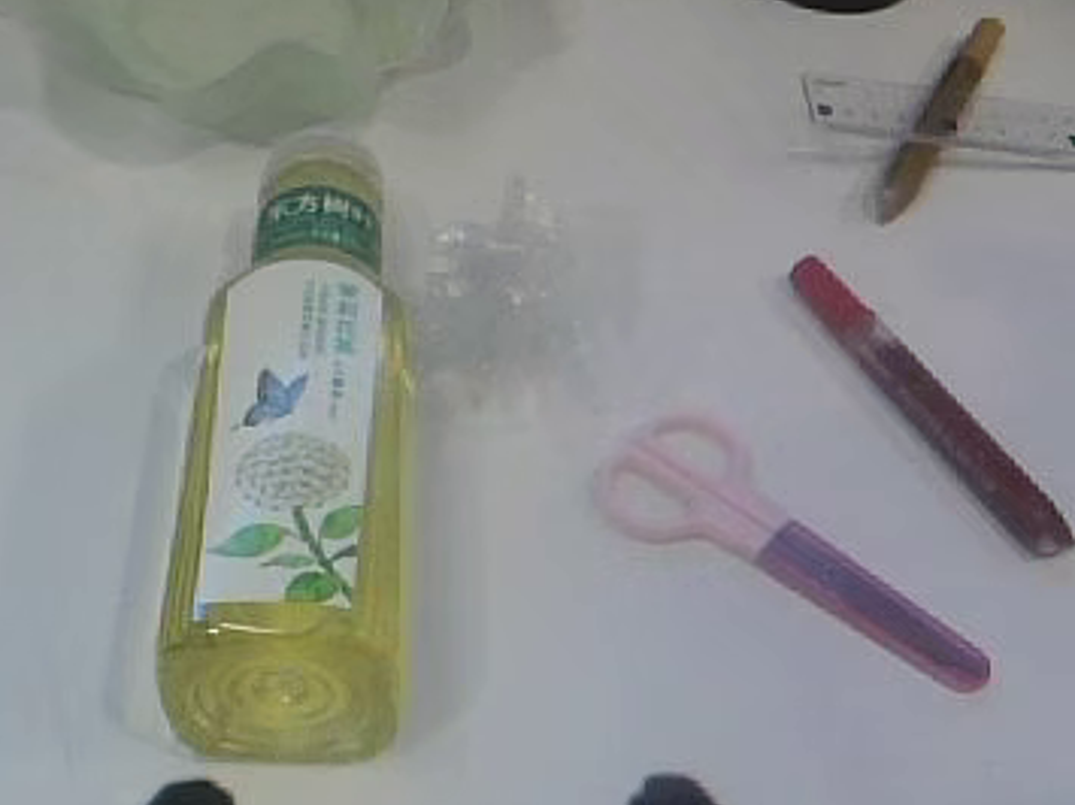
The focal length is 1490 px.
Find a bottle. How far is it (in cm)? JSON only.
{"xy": [283, 630], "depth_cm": 34.6}
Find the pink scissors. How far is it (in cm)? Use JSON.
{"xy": [707, 494], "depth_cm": 45.3}
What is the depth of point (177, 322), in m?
0.49
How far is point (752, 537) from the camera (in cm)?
44.2
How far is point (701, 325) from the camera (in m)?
0.50
